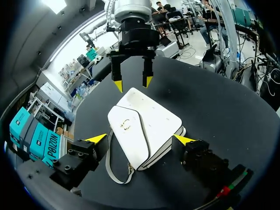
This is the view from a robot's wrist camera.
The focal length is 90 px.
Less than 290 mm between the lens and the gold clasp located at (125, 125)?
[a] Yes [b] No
a
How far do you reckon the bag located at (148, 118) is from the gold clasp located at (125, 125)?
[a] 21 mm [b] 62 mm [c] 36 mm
b
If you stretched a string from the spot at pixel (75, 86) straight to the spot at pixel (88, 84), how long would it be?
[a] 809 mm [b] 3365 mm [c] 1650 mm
a
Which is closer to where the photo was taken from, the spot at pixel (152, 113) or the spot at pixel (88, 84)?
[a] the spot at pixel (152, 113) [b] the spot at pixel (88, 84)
a
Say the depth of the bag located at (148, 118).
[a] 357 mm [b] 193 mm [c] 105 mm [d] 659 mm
b
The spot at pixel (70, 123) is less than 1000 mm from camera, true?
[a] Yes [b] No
b
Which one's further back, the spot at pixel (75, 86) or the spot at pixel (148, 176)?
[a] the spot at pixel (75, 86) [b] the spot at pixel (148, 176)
a
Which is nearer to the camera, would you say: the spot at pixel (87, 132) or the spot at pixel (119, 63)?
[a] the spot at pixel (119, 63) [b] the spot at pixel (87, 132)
a
